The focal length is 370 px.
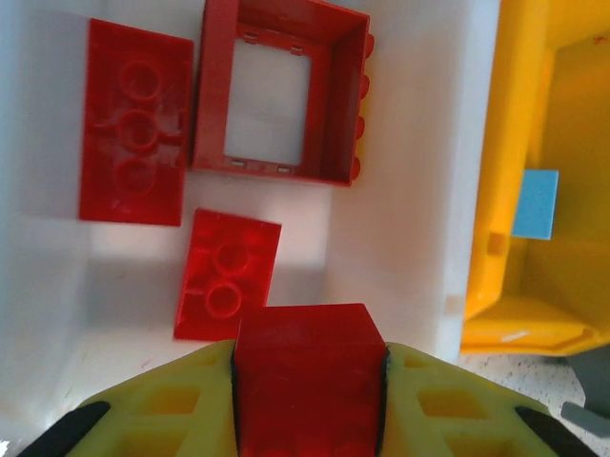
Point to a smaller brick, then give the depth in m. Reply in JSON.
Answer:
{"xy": [227, 276], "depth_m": 0.135}

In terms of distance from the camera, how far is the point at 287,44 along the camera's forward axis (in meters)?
0.15

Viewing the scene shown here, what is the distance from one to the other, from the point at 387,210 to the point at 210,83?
7.4 centimetres

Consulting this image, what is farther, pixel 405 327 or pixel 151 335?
pixel 151 335

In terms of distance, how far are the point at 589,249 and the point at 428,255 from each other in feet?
0.43

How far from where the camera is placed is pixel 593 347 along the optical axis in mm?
202

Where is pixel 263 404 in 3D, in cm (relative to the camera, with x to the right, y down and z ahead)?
(-0.8, 3.2, 6.8)

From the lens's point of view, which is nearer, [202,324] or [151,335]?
[202,324]

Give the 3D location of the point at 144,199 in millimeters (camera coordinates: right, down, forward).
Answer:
(-54, -10, 124)

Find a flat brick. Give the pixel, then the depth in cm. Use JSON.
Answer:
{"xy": [133, 124], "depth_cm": 12.1}

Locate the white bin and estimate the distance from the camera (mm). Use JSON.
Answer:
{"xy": [419, 190], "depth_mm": 116}

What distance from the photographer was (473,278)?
0.11 metres

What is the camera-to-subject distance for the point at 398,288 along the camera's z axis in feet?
0.40

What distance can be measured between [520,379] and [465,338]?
0.11 meters

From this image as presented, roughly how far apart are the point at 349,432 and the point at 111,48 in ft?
0.42

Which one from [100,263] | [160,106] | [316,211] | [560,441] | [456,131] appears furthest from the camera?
[316,211]

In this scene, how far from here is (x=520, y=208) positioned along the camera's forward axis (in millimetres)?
174

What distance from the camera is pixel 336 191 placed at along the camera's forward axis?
0.556 ft

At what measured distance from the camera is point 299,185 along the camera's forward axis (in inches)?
6.64

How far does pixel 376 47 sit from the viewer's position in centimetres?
14.0
